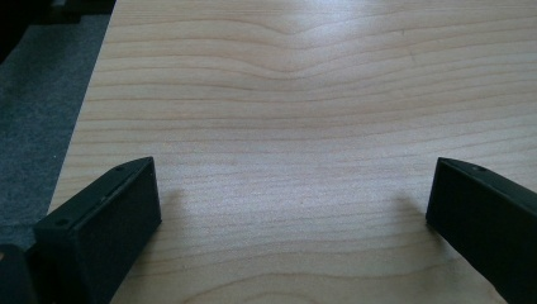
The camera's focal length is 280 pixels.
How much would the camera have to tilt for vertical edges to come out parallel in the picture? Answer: 64 deg
